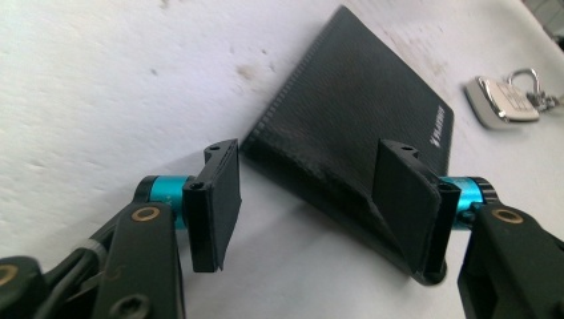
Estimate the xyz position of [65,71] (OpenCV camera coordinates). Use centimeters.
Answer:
(-7.4, -3.0, 9.8)

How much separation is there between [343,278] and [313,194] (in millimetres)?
36

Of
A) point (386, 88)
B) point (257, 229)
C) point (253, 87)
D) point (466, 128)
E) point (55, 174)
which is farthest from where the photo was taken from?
point (466, 128)

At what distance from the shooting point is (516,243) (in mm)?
57

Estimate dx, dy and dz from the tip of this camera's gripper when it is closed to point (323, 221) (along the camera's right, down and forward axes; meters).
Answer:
(0.008, 0.019, 0.008)

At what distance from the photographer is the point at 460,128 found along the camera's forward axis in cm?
19.9

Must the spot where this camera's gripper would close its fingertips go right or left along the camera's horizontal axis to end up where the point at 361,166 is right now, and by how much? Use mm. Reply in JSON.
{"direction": "right", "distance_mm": 21}

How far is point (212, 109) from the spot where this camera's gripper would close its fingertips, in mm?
47

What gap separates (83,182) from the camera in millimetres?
88

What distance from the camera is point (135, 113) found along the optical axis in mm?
103

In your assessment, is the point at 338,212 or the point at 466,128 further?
the point at 466,128

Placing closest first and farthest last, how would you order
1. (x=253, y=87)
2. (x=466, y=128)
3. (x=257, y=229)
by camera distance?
1. (x=257, y=229)
2. (x=253, y=87)
3. (x=466, y=128)

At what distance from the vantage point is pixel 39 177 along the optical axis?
0.084m

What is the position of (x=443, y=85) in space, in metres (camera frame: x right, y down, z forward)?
(0.119, -0.054, 0.211)

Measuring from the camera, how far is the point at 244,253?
0.102m

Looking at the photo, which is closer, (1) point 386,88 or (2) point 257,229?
(2) point 257,229

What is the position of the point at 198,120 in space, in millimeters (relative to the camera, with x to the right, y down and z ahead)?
(-33, -15, 113)

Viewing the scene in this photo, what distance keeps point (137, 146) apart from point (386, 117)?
0.112 m

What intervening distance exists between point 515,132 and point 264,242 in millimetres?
243

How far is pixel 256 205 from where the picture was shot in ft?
0.363

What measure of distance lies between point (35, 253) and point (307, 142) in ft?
0.281

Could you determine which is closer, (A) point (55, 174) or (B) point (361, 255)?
(A) point (55, 174)

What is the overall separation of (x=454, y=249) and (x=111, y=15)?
19.3cm

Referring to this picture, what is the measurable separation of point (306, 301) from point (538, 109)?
0.876ft

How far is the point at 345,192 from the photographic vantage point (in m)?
0.104

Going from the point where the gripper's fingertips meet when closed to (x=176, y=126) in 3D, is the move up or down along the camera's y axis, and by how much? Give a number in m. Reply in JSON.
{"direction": "up", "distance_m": 0.020}

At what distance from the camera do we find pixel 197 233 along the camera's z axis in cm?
6.9
